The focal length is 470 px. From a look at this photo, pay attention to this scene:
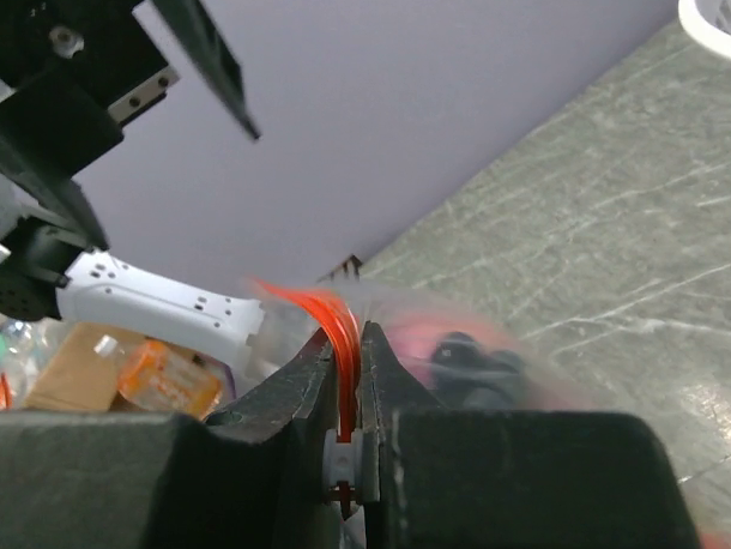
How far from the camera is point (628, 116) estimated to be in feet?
1.843

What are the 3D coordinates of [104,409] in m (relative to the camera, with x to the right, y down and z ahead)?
(-0.423, 0.219, 0.761)

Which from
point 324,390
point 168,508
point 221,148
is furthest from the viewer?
point 221,148

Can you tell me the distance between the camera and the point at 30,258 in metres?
0.439

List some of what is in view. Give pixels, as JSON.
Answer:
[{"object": "zip strip", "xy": [349, 329]}]

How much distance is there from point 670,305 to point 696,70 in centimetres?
33.1

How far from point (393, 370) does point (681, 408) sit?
1.051 feet

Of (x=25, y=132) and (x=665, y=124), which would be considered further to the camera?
(x=665, y=124)

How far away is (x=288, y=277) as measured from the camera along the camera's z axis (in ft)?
2.657

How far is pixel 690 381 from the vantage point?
1.085 ft

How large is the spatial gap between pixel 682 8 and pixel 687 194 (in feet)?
0.550

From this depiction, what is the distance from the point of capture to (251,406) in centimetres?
7.9

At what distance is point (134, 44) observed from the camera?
255mm

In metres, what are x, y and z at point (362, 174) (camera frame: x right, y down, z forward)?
(-0.005, -0.155, 0.730)

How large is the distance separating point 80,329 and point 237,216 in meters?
0.358

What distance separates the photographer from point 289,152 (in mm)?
699

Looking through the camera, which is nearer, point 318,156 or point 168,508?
point 168,508

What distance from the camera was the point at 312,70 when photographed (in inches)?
25.40
